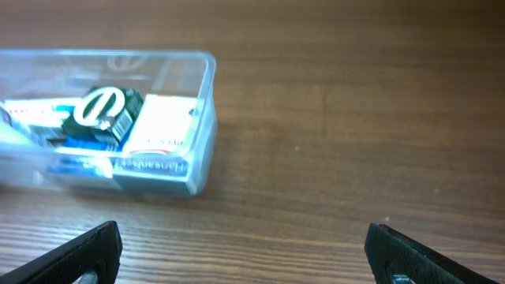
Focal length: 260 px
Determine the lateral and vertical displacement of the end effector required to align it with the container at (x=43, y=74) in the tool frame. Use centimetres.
Just 25.1 cm to the left and 1.7 cm up.
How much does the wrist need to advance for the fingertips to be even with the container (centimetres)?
I'd say 23.7 cm.
